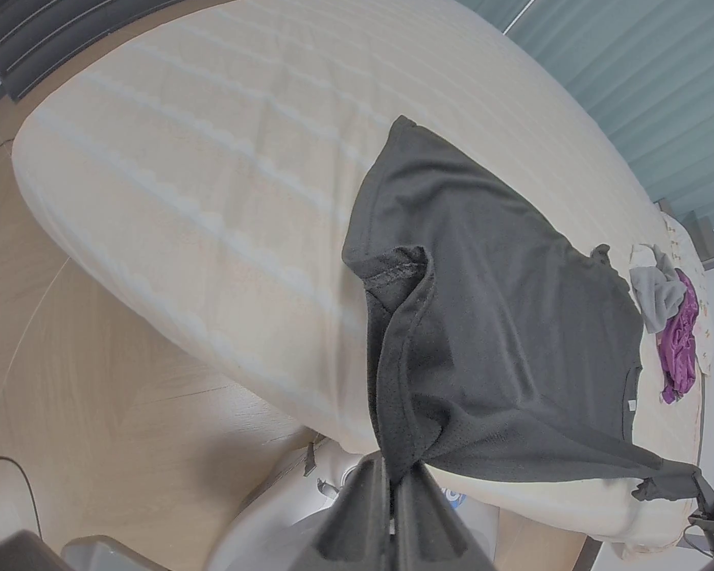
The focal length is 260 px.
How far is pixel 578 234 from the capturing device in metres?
0.38

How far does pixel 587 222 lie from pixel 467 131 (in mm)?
311

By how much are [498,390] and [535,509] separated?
0.614ft

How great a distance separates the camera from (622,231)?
1.597ft

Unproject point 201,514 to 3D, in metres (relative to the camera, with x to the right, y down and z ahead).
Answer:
(-0.367, 0.485, 0.415)

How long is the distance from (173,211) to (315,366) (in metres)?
0.17

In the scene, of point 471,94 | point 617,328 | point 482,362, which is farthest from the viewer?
point 471,94

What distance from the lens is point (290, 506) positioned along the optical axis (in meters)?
0.30

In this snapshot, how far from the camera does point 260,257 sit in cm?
21.2

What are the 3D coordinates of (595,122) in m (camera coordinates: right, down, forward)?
(1.026, -0.792, 0.820)

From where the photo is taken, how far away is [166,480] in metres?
0.42

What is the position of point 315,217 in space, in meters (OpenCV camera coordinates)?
(-0.037, -0.061, 0.237)

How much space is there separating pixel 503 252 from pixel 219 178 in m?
0.31

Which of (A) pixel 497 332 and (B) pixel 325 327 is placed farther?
(A) pixel 497 332

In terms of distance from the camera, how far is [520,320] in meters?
0.26

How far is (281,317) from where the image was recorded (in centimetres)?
20.4

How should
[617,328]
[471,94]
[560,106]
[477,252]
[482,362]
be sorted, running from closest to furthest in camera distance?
[482,362] → [477,252] → [617,328] → [471,94] → [560,106]

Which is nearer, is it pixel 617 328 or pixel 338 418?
pixel 338 418

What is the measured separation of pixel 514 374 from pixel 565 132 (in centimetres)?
73.1

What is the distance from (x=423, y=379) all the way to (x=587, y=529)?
1.499ft

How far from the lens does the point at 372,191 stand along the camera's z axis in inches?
10.19

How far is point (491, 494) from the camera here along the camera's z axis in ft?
0.67

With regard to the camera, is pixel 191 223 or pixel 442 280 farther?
pixel 442 280
